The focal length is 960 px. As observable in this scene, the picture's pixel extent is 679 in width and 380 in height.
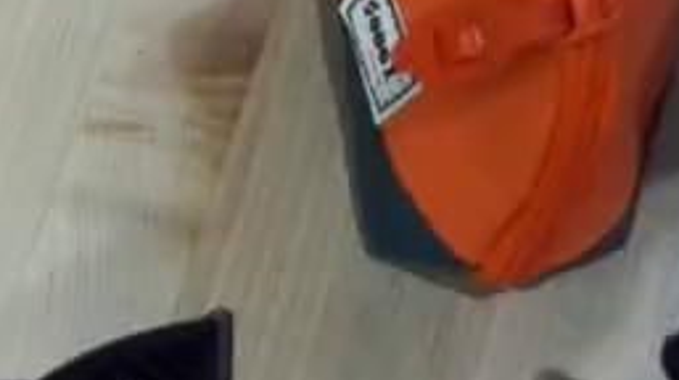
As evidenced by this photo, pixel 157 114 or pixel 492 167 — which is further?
pixel 157 114

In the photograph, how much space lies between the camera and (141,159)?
29.3 cm

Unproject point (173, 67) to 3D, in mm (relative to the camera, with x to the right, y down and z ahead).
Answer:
(-53, -38, 305)

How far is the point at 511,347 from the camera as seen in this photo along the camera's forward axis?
29.1 cm

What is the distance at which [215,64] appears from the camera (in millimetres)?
307

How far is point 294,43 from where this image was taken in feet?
1.025

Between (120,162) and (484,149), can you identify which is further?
(120,162)

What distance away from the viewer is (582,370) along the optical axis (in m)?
0.291

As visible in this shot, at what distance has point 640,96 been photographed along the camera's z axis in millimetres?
248

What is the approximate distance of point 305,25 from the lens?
0.315m

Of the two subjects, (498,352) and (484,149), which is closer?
(484,149)

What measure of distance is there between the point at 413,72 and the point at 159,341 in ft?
0.336

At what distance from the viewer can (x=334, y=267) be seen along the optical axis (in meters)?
0.291

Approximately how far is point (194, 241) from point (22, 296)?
54mm

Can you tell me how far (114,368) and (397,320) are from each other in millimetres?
139

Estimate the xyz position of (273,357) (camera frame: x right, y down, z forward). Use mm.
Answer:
(-19, 49, 279)

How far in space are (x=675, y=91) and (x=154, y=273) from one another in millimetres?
175

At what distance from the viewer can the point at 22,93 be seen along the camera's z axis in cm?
29.5

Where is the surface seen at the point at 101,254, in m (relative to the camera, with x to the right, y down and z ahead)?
(-0.071, 0.019, 0.282)

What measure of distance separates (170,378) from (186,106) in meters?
0.151

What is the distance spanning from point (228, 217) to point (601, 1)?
0.125 meters
